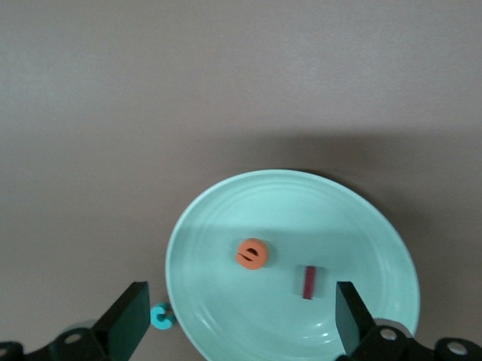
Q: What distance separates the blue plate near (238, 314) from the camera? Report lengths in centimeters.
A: Roughly 28.0 cm.
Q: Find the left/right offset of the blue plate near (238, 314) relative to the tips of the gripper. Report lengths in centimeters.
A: Close to 1.2 cm to the left.
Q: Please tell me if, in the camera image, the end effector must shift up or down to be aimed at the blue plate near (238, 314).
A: It's down.
